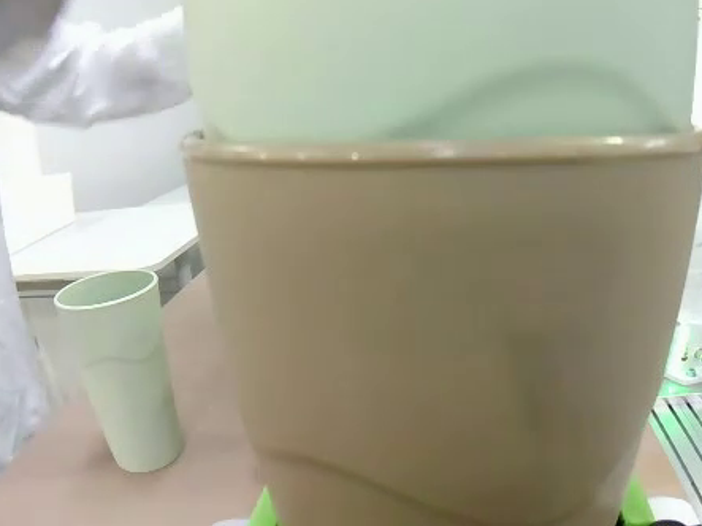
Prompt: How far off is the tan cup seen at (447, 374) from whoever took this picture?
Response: roughly 0.065 m

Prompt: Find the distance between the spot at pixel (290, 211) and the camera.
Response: roughly 0.062 m

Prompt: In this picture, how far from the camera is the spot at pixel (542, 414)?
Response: roughly 0.067 m

